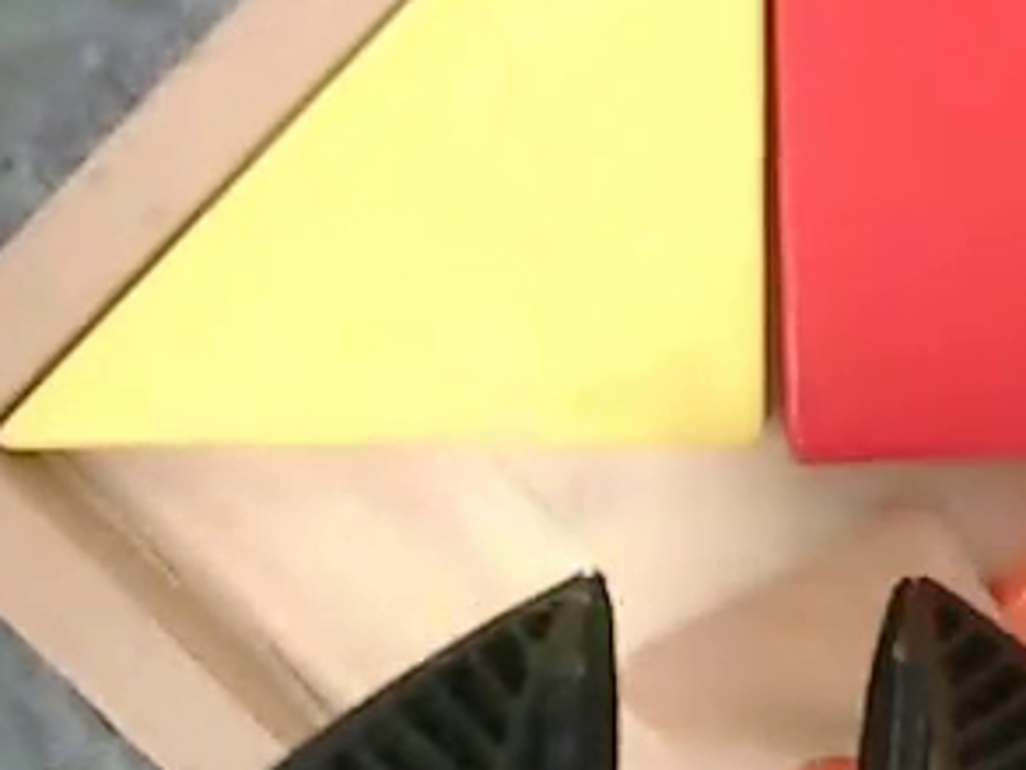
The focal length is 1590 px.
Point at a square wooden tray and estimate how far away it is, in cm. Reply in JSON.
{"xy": [225, 593], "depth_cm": 15.7}
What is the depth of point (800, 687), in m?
0.15
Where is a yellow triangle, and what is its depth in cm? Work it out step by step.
Pixel: (498, 239)
Edges: (368, 41), (762, 419)
Size in the image = sqrt((762 - 368)**2 + (419 - 41)**2) = 546 px
Actual size ~ 5.0 cm
Distance = focal length * actual size / size in the image = 1590 * 5.0 / 546 = 14.6 cm
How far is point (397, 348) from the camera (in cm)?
14.6
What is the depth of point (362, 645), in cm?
15.8
